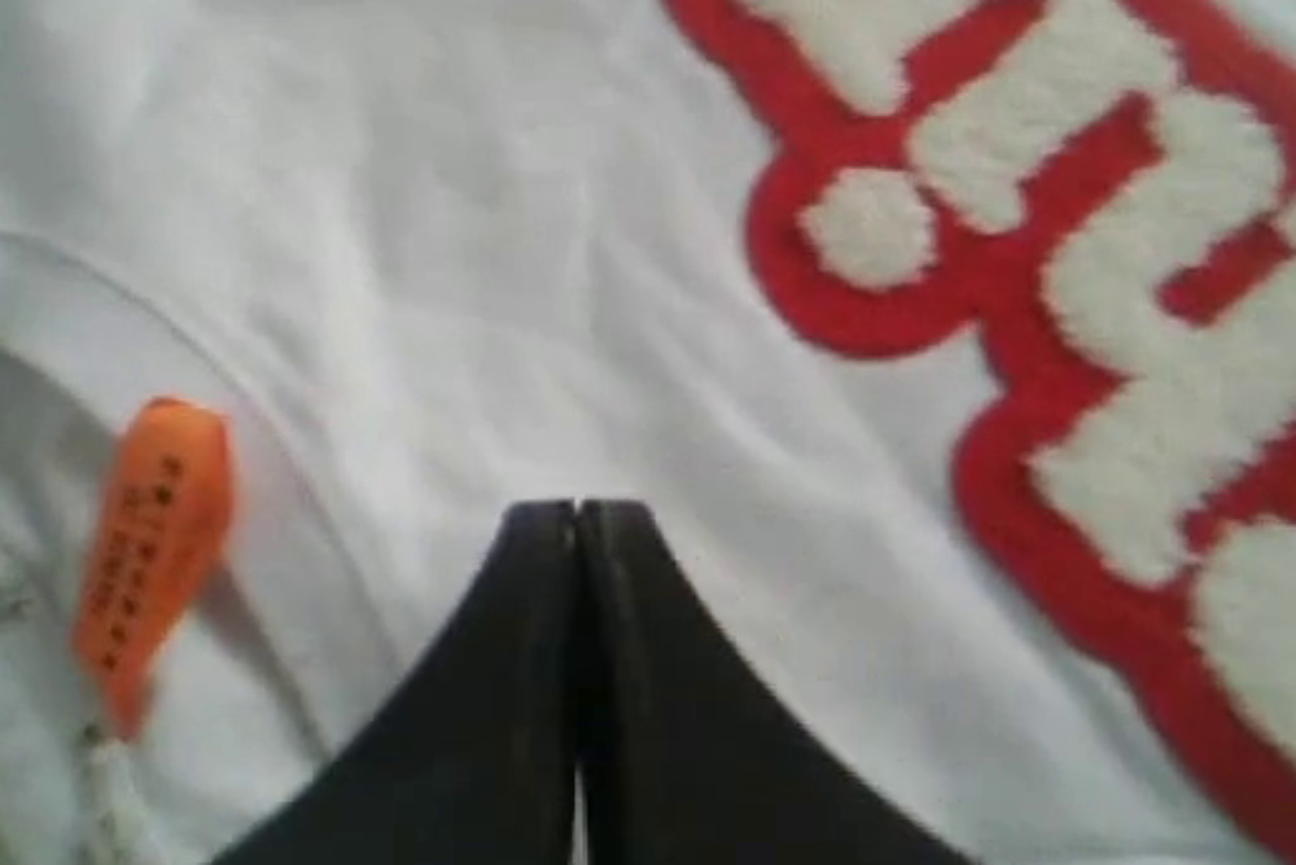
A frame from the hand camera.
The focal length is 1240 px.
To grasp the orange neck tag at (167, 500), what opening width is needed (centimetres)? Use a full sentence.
The orange neck tag at (167, 500) has a width of 1.7 cm.
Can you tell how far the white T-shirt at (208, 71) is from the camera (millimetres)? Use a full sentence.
The distance from the camera to the white T-shirt at (208, 71) is 235 mm.
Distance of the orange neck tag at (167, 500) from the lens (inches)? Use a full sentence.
From where the picture was taken, the orange neck tag at (167, 500) is about 6.8 in away.
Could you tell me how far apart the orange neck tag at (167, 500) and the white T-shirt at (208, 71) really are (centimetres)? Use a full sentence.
The distance of the orange neck tag at (167, 500) from the white T-shirt at (208, 71) is about 9.4 cm.
